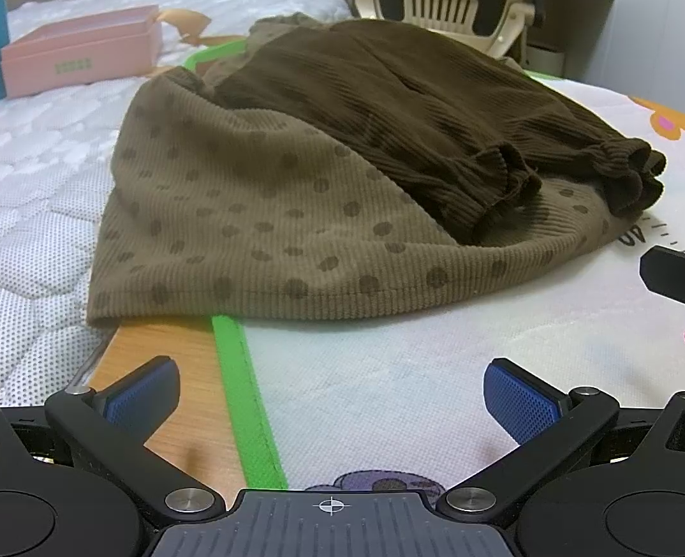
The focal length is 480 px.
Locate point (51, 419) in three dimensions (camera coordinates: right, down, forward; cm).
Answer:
(-5.8, 2.9, 8.0)

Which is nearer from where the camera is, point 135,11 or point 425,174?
point 425,174

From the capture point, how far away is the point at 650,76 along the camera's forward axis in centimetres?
108.4

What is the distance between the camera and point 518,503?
6.4 cm

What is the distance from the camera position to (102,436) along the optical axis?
0.076 metres

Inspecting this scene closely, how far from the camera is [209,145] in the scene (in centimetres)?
27.0

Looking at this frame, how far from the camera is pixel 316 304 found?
0.198 metres

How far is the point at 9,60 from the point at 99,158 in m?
0.285

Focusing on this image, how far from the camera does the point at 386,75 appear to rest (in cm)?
32.7

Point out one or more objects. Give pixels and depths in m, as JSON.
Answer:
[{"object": "limp olive dotted knit garment", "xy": [252, 233], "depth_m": 0.228}]

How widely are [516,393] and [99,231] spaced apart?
227 mm

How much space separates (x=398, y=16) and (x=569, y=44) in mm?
1013

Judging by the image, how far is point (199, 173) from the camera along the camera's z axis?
0.273 meters

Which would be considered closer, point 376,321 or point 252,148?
point 376,321

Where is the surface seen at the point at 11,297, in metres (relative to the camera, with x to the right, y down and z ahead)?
(-0.172, 0.012, 0.204)

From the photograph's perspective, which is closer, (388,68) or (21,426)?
(21,426)

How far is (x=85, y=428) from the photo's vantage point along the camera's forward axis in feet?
0.253

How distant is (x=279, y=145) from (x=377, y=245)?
9.2 cm
